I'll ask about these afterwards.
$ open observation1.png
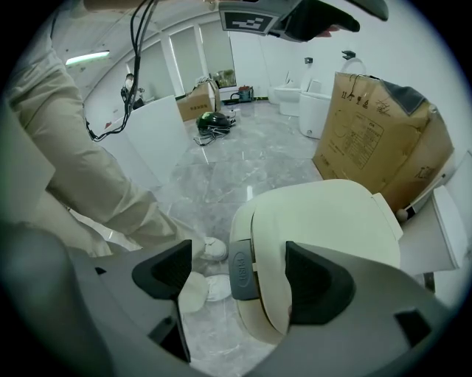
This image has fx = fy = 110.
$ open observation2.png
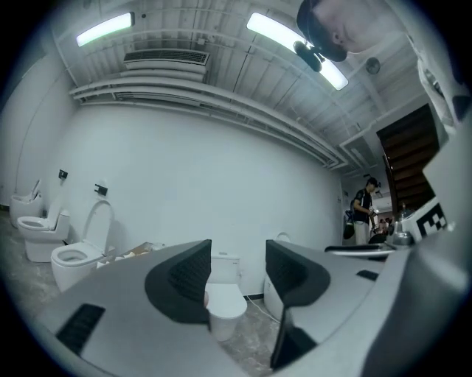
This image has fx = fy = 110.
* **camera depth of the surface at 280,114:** 133 centimeters
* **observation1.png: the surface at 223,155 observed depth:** 94 centimeters
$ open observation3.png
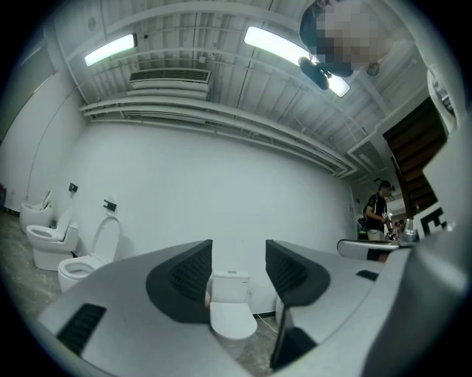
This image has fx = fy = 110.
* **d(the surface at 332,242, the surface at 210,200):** 213 centimeters
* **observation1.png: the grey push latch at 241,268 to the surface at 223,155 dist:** 93 centimeters
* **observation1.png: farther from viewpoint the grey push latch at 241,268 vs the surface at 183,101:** The surface at 183,101
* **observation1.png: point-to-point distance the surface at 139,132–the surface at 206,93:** 172 centimeters
